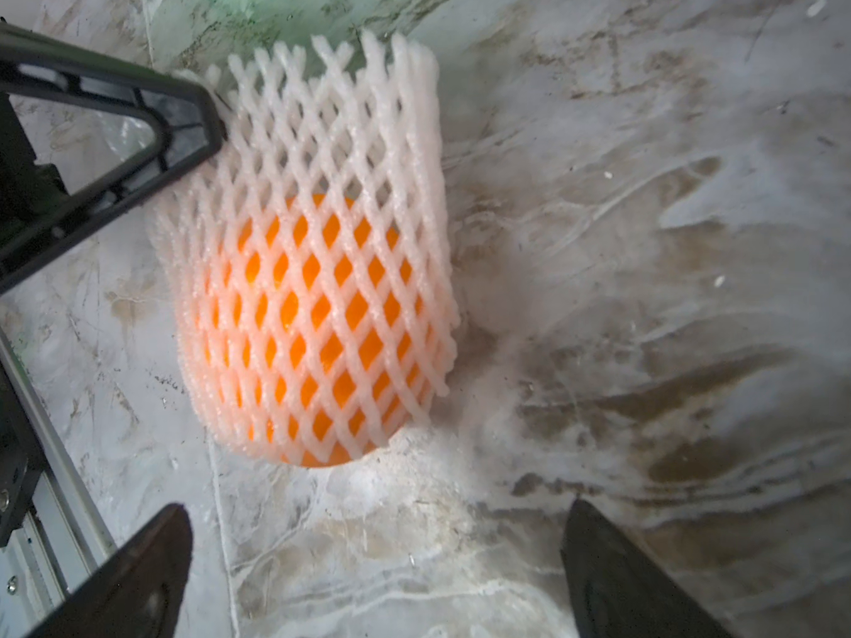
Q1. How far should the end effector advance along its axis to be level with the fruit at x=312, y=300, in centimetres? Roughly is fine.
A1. 3 cm.

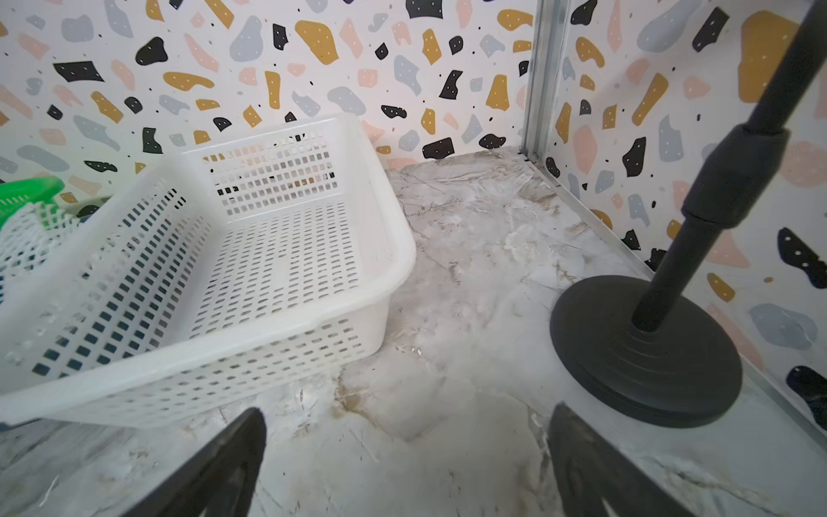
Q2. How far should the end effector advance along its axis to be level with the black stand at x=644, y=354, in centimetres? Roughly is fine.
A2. 9 cm.

